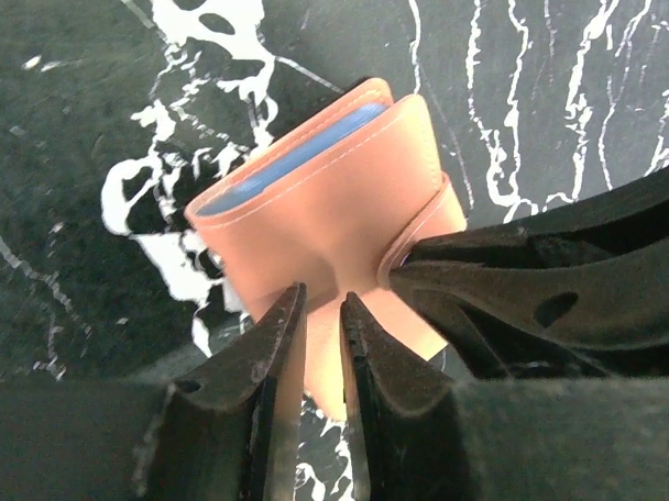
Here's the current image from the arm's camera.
Query: How far does the leather cover @ (327, 229) sit from the gripper fingertips? Tell me briefly.
Result: 23 millimetres, roughly.
